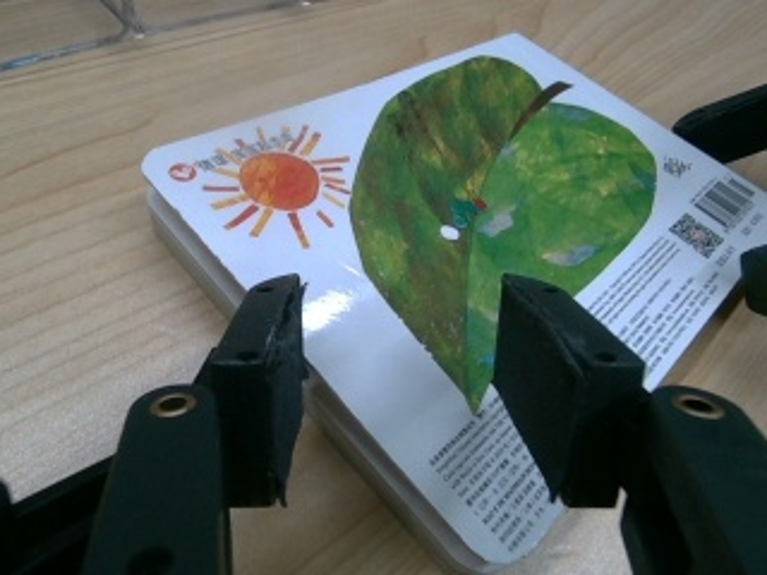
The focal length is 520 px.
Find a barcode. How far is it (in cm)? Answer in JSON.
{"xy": [725, 200], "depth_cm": 17.9}
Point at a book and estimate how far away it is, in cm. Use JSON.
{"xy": [470, 171], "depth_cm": 16.7}
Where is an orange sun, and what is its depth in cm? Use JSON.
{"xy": [284, 178], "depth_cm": 15.2}
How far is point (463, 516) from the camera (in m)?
0.105
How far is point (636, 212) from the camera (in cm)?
16.7
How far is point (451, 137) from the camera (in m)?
0.175
